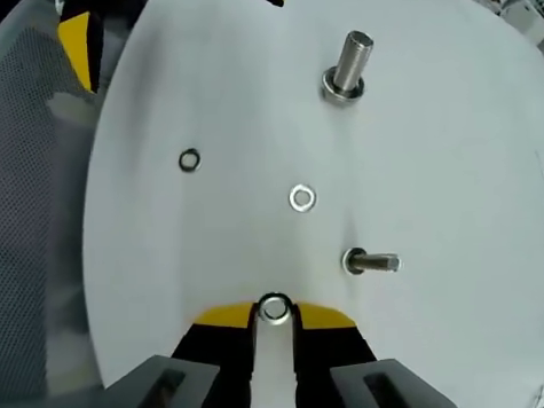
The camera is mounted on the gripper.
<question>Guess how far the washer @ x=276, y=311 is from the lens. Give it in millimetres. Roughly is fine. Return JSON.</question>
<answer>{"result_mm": 130}</answer>
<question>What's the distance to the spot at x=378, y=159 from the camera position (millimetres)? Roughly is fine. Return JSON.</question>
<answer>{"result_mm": 180}</answer>
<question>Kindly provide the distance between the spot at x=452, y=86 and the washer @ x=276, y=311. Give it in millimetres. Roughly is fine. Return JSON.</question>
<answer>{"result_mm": 297}</answer>
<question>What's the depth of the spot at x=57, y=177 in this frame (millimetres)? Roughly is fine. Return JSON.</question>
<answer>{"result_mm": 177}</answer>
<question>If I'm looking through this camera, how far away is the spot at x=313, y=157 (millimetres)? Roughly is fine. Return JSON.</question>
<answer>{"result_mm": 179}</answer>
